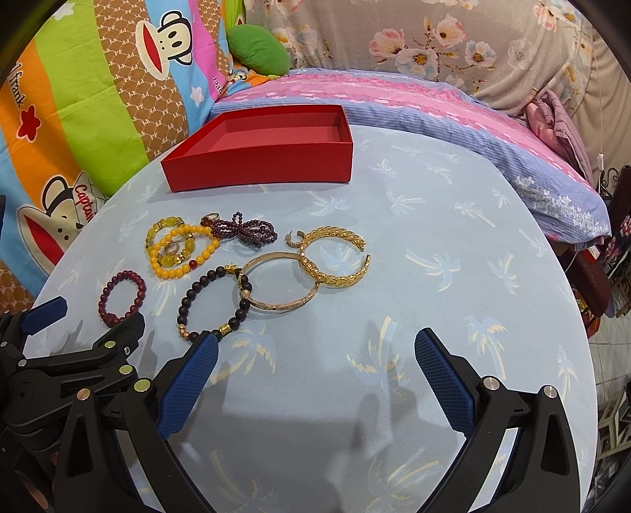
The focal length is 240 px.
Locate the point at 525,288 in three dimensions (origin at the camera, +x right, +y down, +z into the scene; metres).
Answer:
(0.201, 0.022, 0.171)

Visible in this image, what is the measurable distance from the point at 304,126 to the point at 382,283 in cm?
38.5

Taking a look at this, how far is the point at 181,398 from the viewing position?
2.78 inches

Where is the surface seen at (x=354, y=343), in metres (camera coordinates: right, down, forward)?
(0.025, 0.051, 0.152)

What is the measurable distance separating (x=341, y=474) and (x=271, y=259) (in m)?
0.166

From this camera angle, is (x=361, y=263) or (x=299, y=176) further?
(x=299, y=176)

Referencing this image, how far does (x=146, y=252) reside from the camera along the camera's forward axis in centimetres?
21.0

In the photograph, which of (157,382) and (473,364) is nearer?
(157,382)

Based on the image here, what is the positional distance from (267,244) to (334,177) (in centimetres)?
11.8

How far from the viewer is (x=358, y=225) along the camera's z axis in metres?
0.227

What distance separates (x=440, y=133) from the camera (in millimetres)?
436

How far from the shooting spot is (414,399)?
0.408 ft

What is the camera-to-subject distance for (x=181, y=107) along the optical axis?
15.90 inches

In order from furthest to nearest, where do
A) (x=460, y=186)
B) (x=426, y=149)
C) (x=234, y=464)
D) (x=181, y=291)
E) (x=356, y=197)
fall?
(x=426, y=149), (x=460, y=186), (x=356, y=197), (x=181, y=291), (x=234, y=464)

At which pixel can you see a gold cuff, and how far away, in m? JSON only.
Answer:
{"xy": [335, 257], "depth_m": 0.201}

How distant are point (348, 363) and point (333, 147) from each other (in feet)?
0.691

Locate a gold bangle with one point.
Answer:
[280, 286]

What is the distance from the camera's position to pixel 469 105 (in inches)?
28.67

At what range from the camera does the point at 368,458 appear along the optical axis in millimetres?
103

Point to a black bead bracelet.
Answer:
(215,304)
